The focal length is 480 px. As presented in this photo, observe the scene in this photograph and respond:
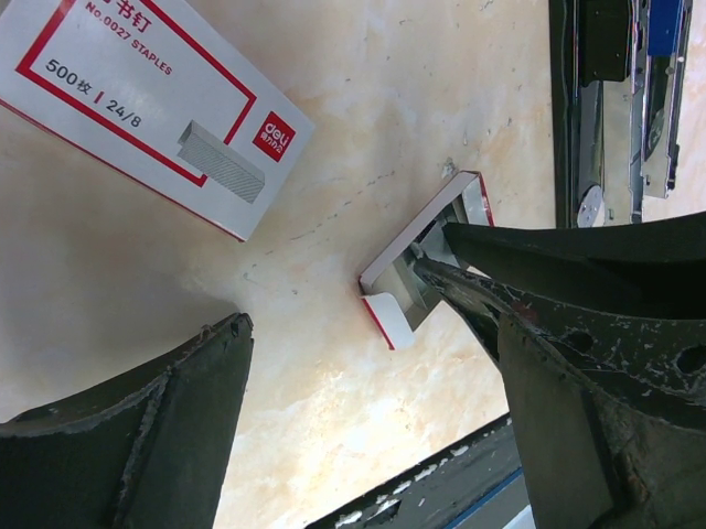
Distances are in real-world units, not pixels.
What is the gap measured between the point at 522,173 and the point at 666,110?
0.105m

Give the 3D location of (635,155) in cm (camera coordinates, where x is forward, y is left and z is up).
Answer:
(24.3, -14.9, 5.7)

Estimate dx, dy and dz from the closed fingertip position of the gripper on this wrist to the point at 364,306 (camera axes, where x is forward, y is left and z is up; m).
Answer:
(0.042, 0.002, 0.002)

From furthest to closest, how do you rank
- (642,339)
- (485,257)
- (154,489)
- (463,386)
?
(463,386) → (485,257) → (642,339) → (154,489)

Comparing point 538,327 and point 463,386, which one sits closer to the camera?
point 538,327

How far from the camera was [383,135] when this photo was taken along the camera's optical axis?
167mm

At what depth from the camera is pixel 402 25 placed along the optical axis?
15.7cm

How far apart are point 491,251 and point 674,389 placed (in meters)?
0.090

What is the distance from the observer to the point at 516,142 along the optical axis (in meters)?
0.225

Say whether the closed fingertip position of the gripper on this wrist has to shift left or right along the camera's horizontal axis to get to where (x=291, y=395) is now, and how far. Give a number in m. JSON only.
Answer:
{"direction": "left", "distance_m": 0.029}

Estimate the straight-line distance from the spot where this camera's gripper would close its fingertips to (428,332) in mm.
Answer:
86

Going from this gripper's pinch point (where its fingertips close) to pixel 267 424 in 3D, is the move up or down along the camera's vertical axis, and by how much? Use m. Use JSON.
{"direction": "down", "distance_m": 0.040}

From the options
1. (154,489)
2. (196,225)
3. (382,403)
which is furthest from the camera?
(382,403)

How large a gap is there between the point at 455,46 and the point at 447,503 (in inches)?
10.69

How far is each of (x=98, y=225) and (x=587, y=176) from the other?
0.816 ft

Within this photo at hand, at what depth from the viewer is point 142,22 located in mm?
97

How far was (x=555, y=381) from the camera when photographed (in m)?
0.101

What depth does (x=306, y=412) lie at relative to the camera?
189 millimetres

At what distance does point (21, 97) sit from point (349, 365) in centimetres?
14.3

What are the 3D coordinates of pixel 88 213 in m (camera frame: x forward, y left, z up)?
(0.114, 0.062, 0.012)

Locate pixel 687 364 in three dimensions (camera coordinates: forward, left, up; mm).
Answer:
(98, -72, -21)

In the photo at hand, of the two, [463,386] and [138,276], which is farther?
[463,386]

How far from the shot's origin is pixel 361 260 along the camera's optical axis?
0.181 m

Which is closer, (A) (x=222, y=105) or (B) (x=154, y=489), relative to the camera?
(B) (x=154, y=489)

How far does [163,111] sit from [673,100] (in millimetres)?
275

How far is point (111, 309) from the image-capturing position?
125 millimetres

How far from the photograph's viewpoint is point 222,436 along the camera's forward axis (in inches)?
4.78
